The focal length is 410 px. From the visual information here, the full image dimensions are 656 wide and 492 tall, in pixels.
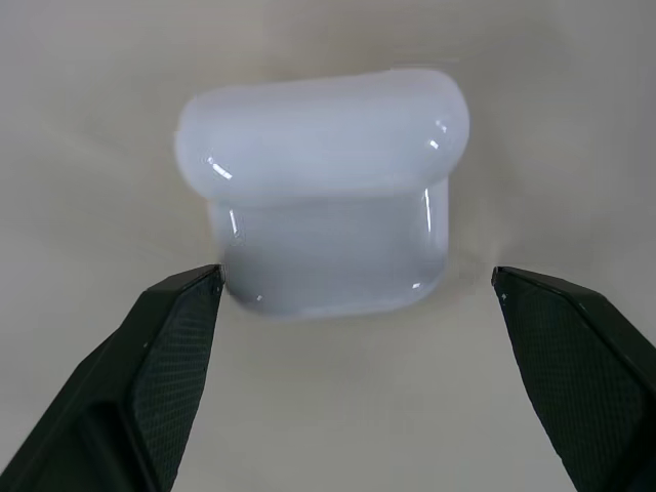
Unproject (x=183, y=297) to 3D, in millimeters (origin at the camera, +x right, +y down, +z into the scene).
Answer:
(-26, 9, 72)

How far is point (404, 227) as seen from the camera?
90mm

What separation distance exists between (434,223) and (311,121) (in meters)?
0.040

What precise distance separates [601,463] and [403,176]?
5.6cm

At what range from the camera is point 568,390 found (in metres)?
0.070

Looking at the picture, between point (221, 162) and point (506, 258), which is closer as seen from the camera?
point (221, 162)

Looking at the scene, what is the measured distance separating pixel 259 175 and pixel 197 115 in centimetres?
1.8

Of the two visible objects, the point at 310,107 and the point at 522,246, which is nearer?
the point at 310,107

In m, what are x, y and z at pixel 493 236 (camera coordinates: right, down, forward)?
(0.044, -0.002, 0.106)

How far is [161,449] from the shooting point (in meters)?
0.065

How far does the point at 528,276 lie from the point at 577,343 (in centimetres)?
2.2

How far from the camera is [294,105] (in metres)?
0.071

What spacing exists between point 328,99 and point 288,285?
42 millimetres

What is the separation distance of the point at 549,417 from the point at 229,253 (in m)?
0.074

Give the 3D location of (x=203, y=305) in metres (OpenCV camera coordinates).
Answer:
(-0.025, 0.012, 0.081)

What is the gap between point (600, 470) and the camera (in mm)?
63

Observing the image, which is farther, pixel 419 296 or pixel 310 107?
pixel 419 296

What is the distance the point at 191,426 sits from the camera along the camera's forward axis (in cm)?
7.9

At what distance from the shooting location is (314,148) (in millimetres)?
68

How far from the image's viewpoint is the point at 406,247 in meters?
0.092

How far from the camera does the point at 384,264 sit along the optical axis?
0.092m
